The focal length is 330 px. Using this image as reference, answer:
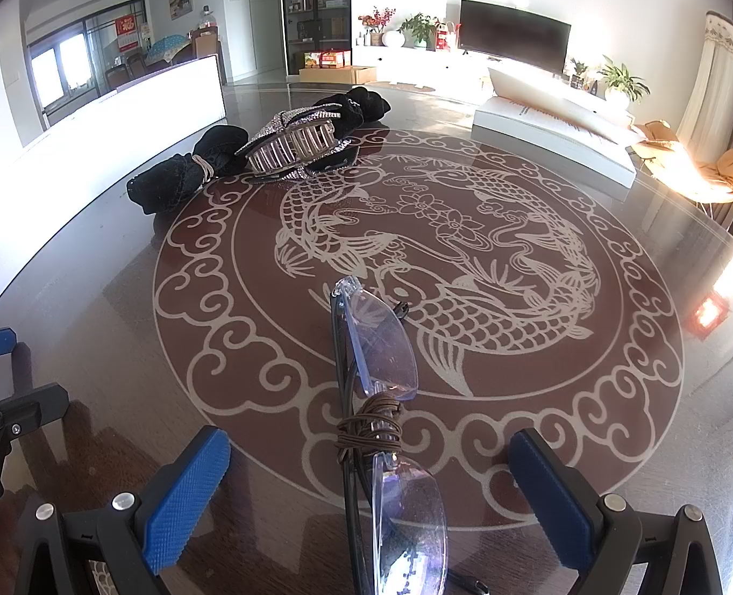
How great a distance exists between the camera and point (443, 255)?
0.573ft

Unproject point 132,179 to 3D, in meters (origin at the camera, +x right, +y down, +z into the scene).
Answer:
(-0.173, -0.094, 0.191)

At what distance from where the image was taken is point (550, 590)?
65 millimetres

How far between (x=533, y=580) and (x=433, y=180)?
245 millimetres

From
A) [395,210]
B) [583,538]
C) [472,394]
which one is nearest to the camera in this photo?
[583,538]

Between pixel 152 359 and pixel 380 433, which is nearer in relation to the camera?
pixel 380 433

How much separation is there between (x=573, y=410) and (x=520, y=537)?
0.06 meters

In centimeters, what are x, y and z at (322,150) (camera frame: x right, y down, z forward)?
(-3.0, -10.4, 21.5)

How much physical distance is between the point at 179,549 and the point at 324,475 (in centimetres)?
5.6

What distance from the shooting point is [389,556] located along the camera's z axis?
0.07 meters

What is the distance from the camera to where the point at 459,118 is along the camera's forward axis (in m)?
0.36

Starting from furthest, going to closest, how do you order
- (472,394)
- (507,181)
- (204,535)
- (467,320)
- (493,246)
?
(507,181)
(493,246)
(467,320)
(472,394)
(204,535)

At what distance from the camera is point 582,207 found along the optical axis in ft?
0.75

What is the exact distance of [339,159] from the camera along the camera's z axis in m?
0.22

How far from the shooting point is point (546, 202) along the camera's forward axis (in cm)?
22.4

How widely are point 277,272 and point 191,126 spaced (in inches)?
12.96

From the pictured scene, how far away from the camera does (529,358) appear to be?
5.14 inches

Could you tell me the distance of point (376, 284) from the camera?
159 millimetres

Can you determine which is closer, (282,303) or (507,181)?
(282,303)

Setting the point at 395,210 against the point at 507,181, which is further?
the point at 507,181

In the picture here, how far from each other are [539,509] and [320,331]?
109mm

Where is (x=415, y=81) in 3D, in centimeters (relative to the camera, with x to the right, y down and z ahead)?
(42.4, -191.7, 244.2)

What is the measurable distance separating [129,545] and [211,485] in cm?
4.3
